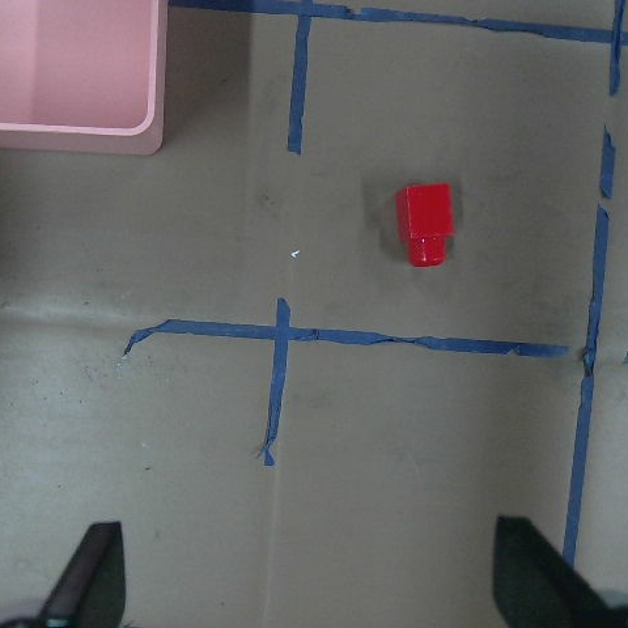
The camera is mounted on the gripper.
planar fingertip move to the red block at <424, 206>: right: 10.1 centimetres, up: 10.3 centimetres
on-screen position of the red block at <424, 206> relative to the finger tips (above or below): above
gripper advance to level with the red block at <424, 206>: 27.7 centimetres
